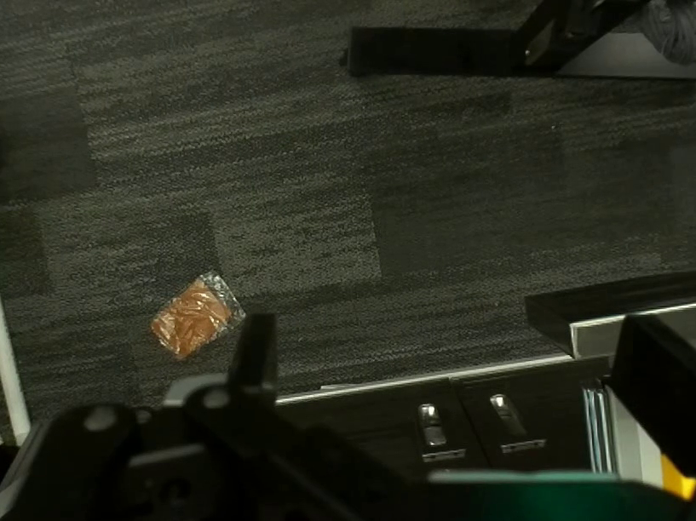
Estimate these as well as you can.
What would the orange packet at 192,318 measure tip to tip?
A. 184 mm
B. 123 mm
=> A
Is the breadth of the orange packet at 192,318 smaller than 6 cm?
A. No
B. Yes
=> A
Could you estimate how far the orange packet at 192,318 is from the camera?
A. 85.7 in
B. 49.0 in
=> B
